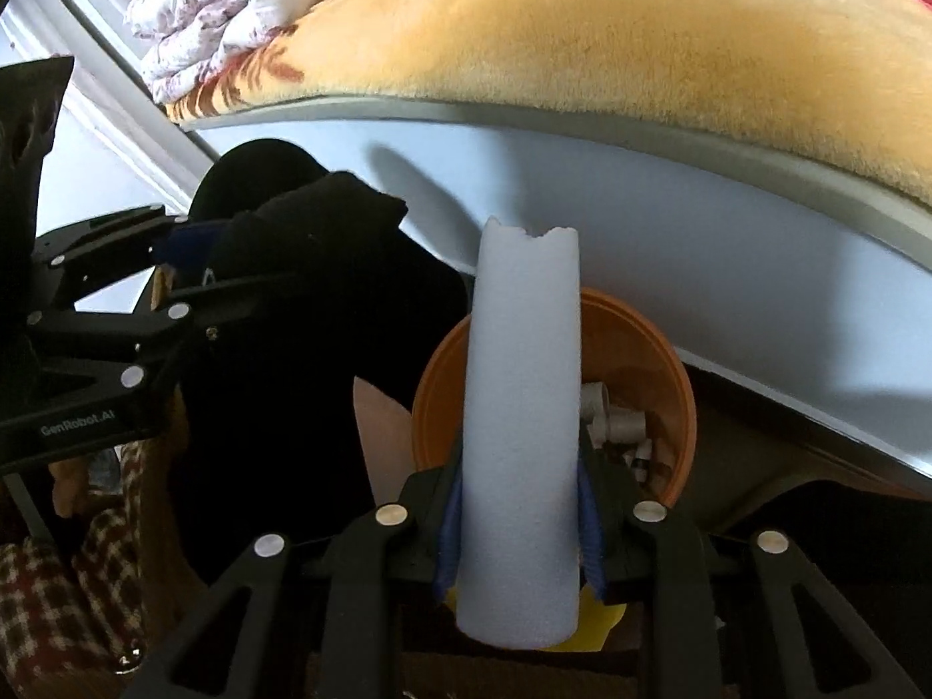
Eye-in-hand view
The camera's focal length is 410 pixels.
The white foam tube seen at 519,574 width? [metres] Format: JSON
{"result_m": 0.028}
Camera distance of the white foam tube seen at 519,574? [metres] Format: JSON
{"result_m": 0.083}
